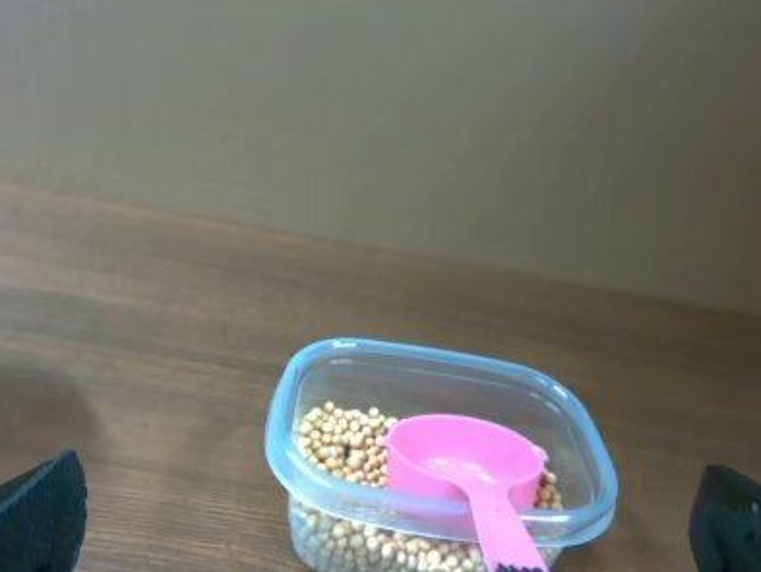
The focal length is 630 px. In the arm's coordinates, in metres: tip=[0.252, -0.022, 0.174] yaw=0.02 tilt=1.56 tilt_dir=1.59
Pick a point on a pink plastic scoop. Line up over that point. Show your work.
Pink plastic scoop: at (459, 458)
Where the gripper would land: below the image
Offset right in the image ~ 0.067 m
Offset up in the image ~ 0.181 m
Image right, in the arm's axes = (cos(yaw), sin(yaw)) = (cos(0.02), sin(0.02)) = (1.000, 0.020)
Image up, in the arm's axes = (-sin(yaw), cos(yaw)) = (-0.020, 1.000)
Move = offset right * image right + offset up * image up = 0.067 * (1.000, 0.020) + 0.181 * (-0.020, 1.000) = (0.063, 0.182) m
Goal = tip + move = (0.252, -0.022) + (0.063, 0.182) = (0.315, 0.160) m
Distance to move = sqrt(0.063**2 + 0.182**2) = 0.193 m
Already lined up (within 0.02 m)? 0.193 >= 0.02, so no
